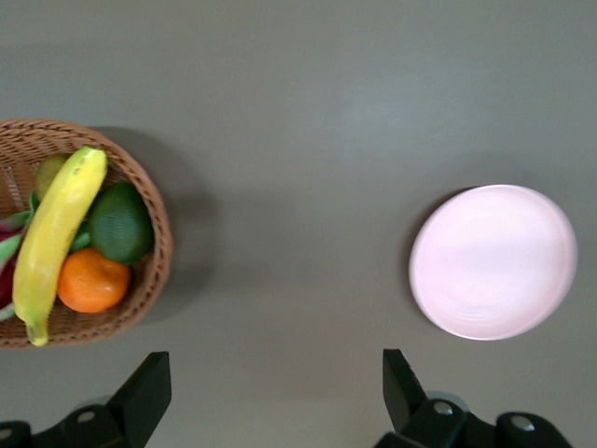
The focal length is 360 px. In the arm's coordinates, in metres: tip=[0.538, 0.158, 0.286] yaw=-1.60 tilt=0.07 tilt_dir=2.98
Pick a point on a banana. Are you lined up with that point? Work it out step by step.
Banana: pixel (59, 217)
Going straight down, the gripper lands at: (291, 231)
Gap right in the image ≈ -0.231 m
Gap up in the image ≈ 0.034 m
Image right, in the arm's axes = (cos(yaw), sin(yaw)) = (cos(-1.60), sin(-1.60)) = (-0.029, -1.000)
Image up, in the arm's axes = (-sin(yaw), cos(yaw)) = (1.000, -0.029)
Move = gap right × image right + gap up × image up = -0.231 × (-0.029, -1.000) + 0.034 × (1.000, -0.029) = (0.041, 0.230) m
Target = tip + move = (0.538, 0.158) + (0.041, 0.230) = (0.579, 0.388) m
Distance to move = √(0.041² + 0.230²) = 0.234 m
Lined up (within 0.02 m)? 0.234 ≥ 0.02, so no
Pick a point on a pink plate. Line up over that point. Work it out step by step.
Pink plate: pixel (494, 254)
Going straight down, the gripper lands at: (291, 231)
Gap right in the image ≈ 0.255 m
Gap up in the image ≈ -0.032 m
Image right, in the arm's axes = (cos(yaw), sin(yaw)) = (cos(-1.60), sin(-1.60)) = (-0.029, -1.000)
Image up, in the arm's axes = (-sin(yaw), cos(yaw)) = (1.000, -0.029)
Move = gap right × image right + gap up × image up = 0.255 × (-0.029, -1.000) + (-0.032) × (1.000, -0.029) = (-0.039, -0.254) m
Target = tip + move = (0.538, 0.158) + (-0.039, -0.254) = (0.499, -0.096) m
Distance to move = √((-0.039)² + (-0.254)²) = 0.257 m
Lined up to begin with (within 0.02 m)? 0.257 ≥ 0.02, so no
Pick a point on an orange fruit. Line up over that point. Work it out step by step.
Orange fruit: pixel (94, 282)
Going straight down, the gripper lands at: (291, 231)
Gap right in the image ≈ -0.213 m
Gap up in the image ≈ -0.040 m
Image right, in the arm's axes = (cos(yaw), sin(yaw)) = (cos(-1.60), sin(-1.60)) = (-0.029, -1.000)
Image up, in the arm's axes = (-sin(yaw), cos(yaw)) = (1.000, -0.029)
Move = gap right × image right + gap up × image up = -0.213 × (-0.029, -1.000) + (-0.040) × (1.000, -0.029) = (-0.034, 0.214) m
Target = tip + move = (0.538, 0.158) + (-0.034, 0.214) = (0.504, 0.372) m
Distance to move = √((-0.034)² + 0.214²) = 0.217 m
Lined up to begin with (within 0.02 m)? 0.217 ≥ 0.02, so no
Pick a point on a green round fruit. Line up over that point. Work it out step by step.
Green round fruit: pixel (121, 231)
Going straight down, the gripper lands at: (291, 231)
Gap right in the image ≈ -0.177 m
Gap up in the image ≈ 0.017 m
Image right, in the arm's axes = (cos(yaw), sin(yaw)) = (cos(-1.60), sin(-1.60)) = (-0.029, -1.000)
Image up, in the arm's axes = (-sin(yaw), cos(yaw)) = (1.000, -0.029)
Move = gap right × image right + gap up × image up = -0.177 × (-0.029, -1.000) + 0.017 × (1.000, -0.029) = (0.022, 0.177) m
Target = tip + move = (0.538, 0.158) + (0.022, 0.177) = (0.560, 0.335) m
Distance to move = √(0.022² + 0.177²) = 0.178 m
Lined up to begin with (within 0.02 m)? 0.178 ≥ 0.02, so no
